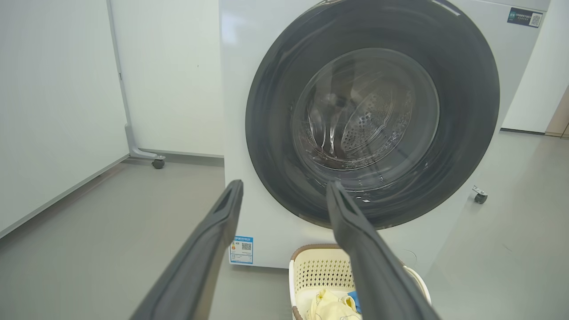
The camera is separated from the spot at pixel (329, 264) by 23.6 inches.
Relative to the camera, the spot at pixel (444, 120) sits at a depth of 16.9 inches.
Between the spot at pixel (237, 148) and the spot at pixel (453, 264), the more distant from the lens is the spot at pixel (453, 264).
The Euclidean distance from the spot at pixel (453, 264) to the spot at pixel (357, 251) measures 36.5 inches.
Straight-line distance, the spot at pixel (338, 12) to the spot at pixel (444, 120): 11.6 inches.
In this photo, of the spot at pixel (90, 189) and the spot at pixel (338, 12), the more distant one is the spot at pixel (90, 189).
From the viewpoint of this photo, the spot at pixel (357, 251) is 3.0 inches away.
